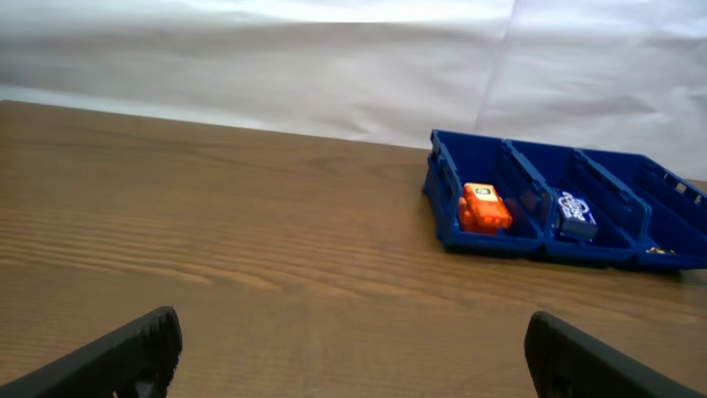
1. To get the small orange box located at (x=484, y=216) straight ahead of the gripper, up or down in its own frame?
down
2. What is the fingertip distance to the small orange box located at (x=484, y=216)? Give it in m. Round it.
0.33 m
